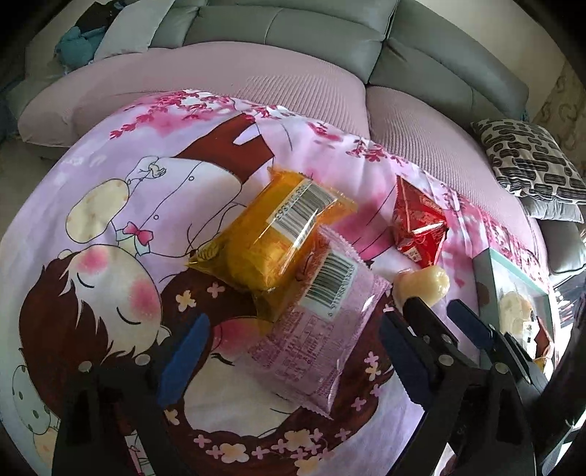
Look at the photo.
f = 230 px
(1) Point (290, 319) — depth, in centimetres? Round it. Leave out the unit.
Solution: 11
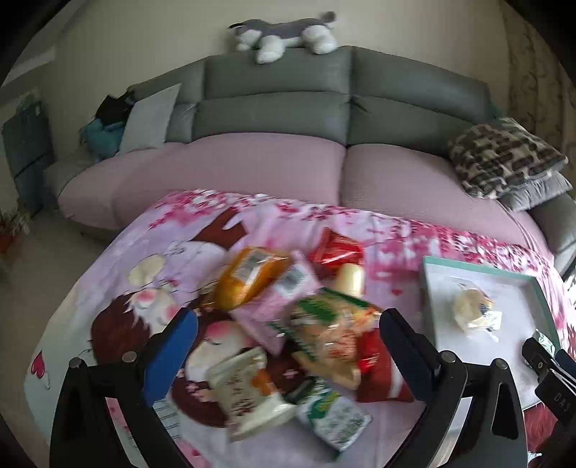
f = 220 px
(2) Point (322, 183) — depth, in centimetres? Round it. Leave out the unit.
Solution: 53
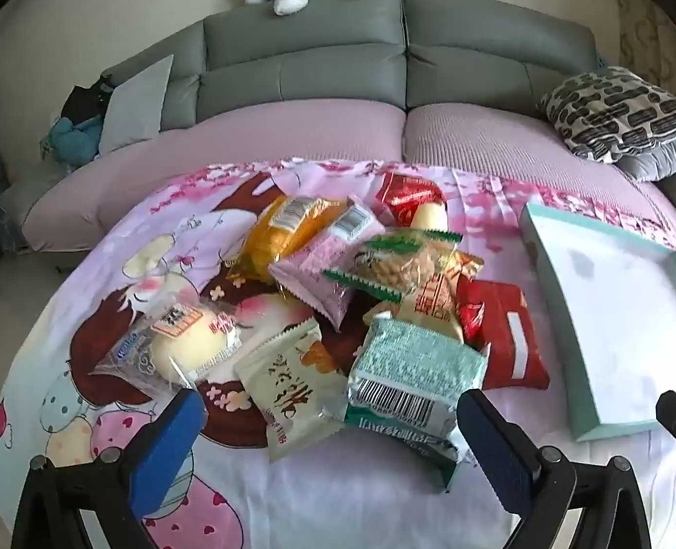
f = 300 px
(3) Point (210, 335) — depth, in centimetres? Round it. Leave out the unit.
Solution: 17
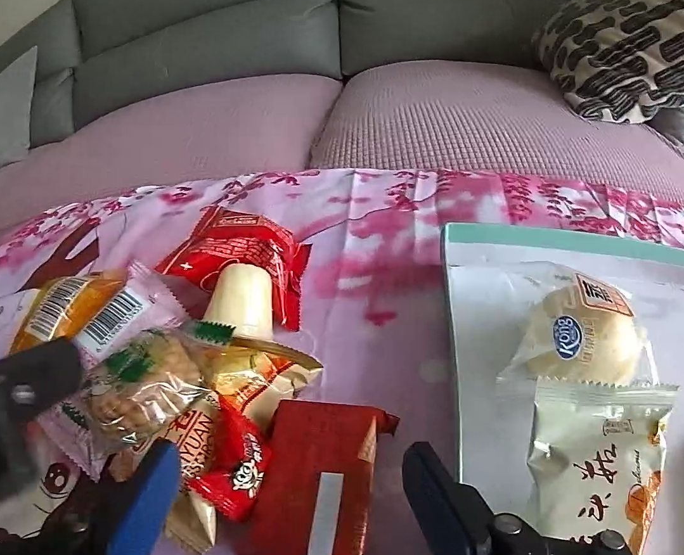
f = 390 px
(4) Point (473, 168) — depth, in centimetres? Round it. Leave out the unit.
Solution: 35
